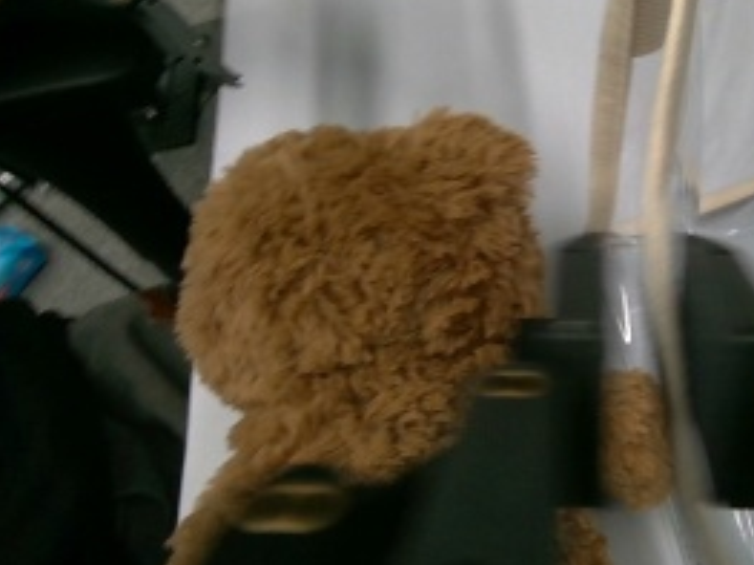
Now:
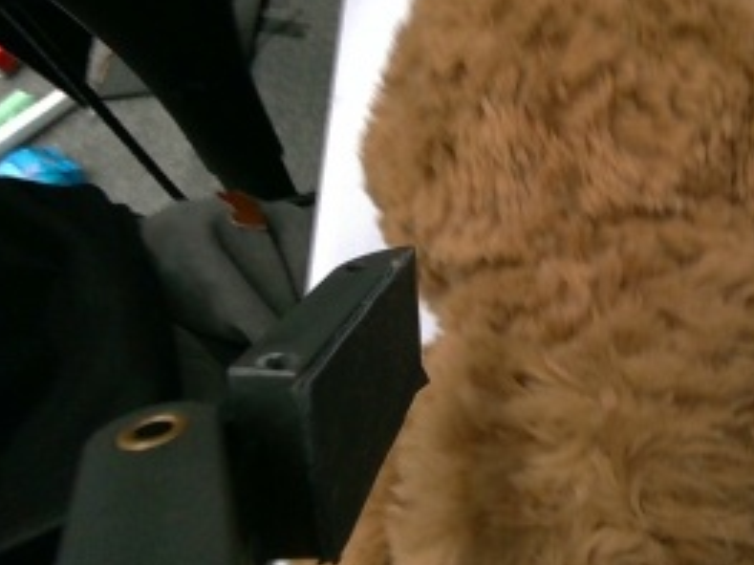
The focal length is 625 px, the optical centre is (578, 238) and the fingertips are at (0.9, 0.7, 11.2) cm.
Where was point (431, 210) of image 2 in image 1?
[217, 367]
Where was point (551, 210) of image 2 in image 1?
[280, 371]
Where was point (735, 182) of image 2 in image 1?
[416, 332]
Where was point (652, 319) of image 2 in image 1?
[336, 447]
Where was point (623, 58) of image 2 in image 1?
[316, 263]
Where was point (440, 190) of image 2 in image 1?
[218, 355]
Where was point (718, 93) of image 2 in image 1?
[390, 274]
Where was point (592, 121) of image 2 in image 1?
[298, 310]
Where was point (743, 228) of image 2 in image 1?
[409, 370]
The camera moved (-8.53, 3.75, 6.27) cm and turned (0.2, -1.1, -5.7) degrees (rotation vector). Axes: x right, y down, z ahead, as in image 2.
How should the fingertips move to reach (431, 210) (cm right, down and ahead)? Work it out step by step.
Same point in image 1: (217, 367)
Lens distortion: small
Corrected for the turn = (217, 367) rotated by (-0.2, 1.1, 5.7) degrees = (222, 332)
Shift in x = 222 - 431 = -209 px
Pixels from centre = 222 - 578 = -356 px
Depth = (focal length * move right - pixels from centre * move ahead) / shift = (625 * (-8.53) - (-356) * 6.27) / (-209) = (-5331.25 - (-2232.12)) / (-209) = -3099.13 / (-209) = 14.8 cm
Right of the camera = (x - centre x) * depth / focal length = (431 - 578) * 14.8 / 625 = -3.5 cm
Down from the camera = (y - centre y) * depth / focal length = (210 - 238) * 14.8 / 625 = -0.7 cm
From the fingertips = (right, down, depth) - fingertips = (-3.5, -0.7, 14.8) - (0.9, 0.7, 11.2) = (-4.4, -1.4, 3.6) cm
Would closing now pinch that exact spot? no
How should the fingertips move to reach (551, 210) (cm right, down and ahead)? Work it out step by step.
Same point in image 1: (280, 371)
Lens distortion: small
Corrected for the turn = (280, 371) rotated by (-0.2, 1.1, 5.7) degrees = (283, 343)
Shift in x = 283 - 551 = -268 px
Pixels from centre = 283 - 578 = -295 px
Depth = (focal length * move right - pixels from centre * move ahead) / shift = (625 * (-8.53) - (-295) * 6.27) / (-268) = (-5331.25 - (-1849.65)) / (-268) = -3481.6 / (-268) = 13.0 cm
Right of the camera = (x - centre x) * depth / focal length = (551 - 578) * 13.0 / 625 = -0.6 cm
Down from the camera = (y - centre y) * depth / focal length = (210 - 238) * 13.0 / 625 = -0.6 cm
From the fingertips = (right, down, depth) - fingertips = (-0.6, -0.6, 13.0) - (0.9, 0.7, 11.2) = (-1.5, -1.3, 1.8) cm
Would closing now pinch that exact spot? no
